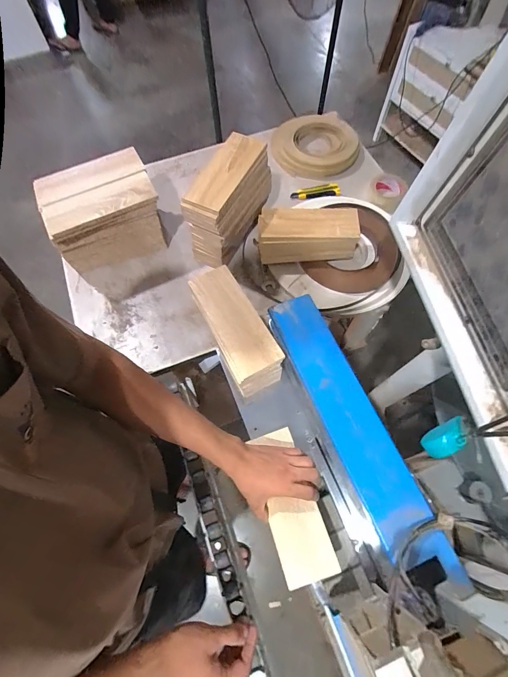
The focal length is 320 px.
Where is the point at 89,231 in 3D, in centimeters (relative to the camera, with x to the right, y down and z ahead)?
(-37.6, -24.4, 74.0)

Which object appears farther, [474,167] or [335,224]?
[335,224]

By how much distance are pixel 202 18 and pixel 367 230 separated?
4.100ft

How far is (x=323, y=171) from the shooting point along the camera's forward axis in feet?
3.289

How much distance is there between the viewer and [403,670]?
0.346 metres

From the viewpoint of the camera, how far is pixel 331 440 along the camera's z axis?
2.011 feet

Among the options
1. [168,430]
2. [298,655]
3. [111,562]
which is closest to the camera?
[111,562]

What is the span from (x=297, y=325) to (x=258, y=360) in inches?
4.98

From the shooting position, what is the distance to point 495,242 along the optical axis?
1.306ft

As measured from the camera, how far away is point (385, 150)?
96.20 inches

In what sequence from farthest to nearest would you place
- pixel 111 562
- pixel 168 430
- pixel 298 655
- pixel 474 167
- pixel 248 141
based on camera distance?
1. pixel 298 655
2. pixel 248 141
3. pixel 168 430
4. pixel 474 167
5. pixel 111 562

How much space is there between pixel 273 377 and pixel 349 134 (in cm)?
86.1

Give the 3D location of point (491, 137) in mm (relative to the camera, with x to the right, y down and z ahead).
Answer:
(285, -242, 389)

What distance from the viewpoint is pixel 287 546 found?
1.849 ft

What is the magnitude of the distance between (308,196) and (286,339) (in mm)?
526

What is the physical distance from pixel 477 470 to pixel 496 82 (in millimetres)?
653

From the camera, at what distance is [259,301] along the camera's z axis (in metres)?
0.858

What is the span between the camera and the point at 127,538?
1.348ft

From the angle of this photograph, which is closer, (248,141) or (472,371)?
(472,371)

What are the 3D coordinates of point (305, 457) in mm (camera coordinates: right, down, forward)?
(92, 214, 582)

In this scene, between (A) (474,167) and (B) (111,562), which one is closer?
(B) (111,562)

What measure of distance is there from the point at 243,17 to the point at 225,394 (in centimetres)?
233.6

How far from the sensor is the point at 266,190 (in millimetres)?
850
